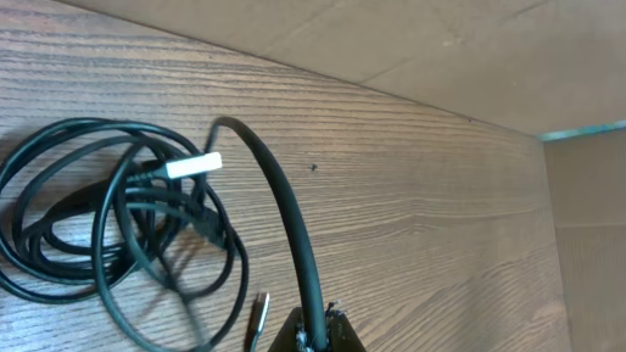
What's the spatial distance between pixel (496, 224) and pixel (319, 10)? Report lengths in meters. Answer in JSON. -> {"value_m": 0.554}
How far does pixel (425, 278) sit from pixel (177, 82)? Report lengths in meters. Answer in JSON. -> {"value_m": 0.375}
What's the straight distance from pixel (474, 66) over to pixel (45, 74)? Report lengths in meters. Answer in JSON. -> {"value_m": 0.389}
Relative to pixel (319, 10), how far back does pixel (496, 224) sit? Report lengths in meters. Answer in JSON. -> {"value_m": 0.404}
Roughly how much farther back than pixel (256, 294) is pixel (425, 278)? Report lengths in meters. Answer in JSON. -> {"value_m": 0.179}
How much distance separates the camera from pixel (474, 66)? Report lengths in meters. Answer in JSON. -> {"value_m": 0.429}
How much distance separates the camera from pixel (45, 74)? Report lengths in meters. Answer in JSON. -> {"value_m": 0.239}
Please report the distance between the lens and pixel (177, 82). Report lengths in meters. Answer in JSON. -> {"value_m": 0.298}
